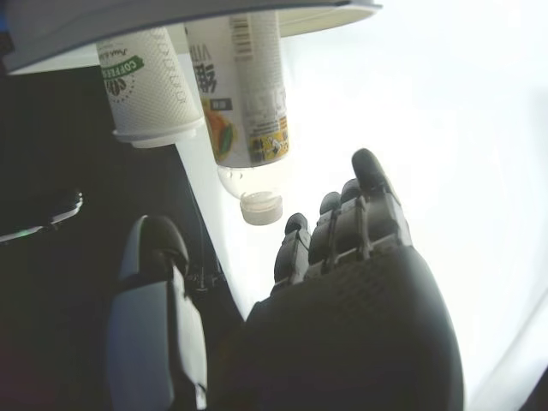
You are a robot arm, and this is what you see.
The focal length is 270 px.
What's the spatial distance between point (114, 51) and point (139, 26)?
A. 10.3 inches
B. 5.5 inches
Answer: B.
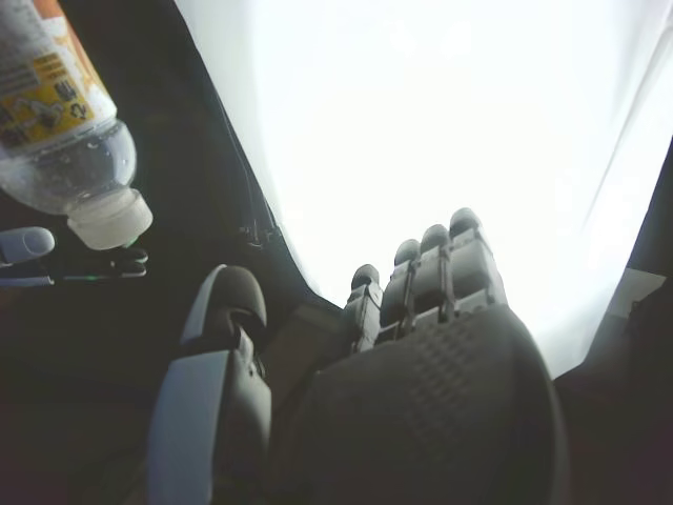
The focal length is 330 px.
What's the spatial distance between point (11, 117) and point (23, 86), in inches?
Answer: 0.5 inches
